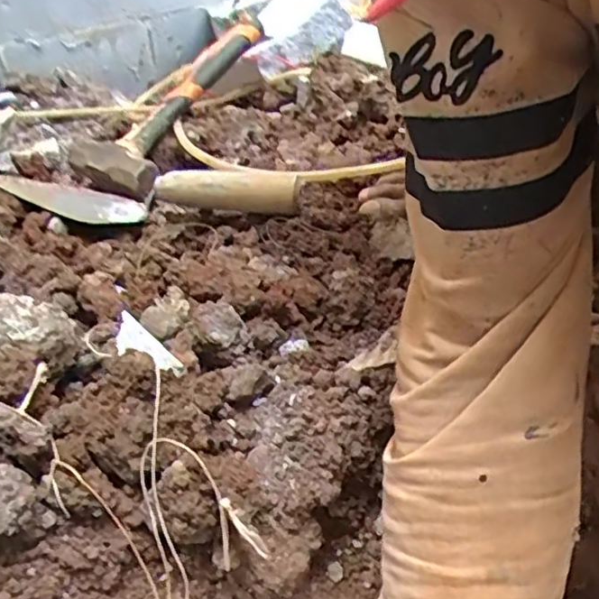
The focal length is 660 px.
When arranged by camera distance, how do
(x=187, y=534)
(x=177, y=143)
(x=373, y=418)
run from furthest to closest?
(x=177, y=143), (x=373, y=418), (x=187, y=534)

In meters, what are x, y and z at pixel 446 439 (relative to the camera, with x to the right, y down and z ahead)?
(0.065, 0.062, 0.294)

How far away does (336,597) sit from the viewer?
386 millimetres

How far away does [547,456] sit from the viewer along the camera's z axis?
29.3 cm

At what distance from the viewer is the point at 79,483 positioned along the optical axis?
0.333 meters

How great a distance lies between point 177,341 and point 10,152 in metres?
0.529

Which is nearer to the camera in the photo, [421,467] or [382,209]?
[421,467]

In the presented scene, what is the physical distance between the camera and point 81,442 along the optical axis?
0.344 metres

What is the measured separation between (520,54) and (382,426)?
22.0 cm

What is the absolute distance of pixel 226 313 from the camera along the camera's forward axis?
406mm

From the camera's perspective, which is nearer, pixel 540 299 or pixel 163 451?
pixel 540 299

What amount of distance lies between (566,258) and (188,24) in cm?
107.2

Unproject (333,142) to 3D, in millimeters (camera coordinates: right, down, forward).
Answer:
(38, -174, 734)

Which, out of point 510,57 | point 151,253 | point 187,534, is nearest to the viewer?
point 510,57

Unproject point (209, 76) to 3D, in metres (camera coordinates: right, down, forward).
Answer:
(-0.104, -0.258, 0.765)

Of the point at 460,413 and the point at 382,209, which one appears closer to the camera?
the point at 460,413

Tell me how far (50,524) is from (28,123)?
2.430 ft

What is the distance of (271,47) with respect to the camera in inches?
34.96

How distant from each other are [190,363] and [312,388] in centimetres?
7.5

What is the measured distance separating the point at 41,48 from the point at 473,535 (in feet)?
3.352

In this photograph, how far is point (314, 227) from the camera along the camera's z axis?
53.1 cm

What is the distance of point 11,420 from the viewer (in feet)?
1.089

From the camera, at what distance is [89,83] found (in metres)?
1.056
